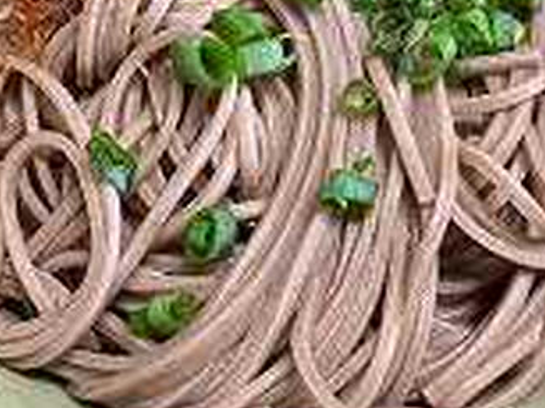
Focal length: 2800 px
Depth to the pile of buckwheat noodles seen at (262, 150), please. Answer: Close to 0.51 m.
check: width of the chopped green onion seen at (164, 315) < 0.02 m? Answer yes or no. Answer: Yes
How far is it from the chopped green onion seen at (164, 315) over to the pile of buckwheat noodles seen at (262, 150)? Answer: About 0.04 m, straight-line.
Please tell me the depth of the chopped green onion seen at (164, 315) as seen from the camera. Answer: It's 0.49 m away.
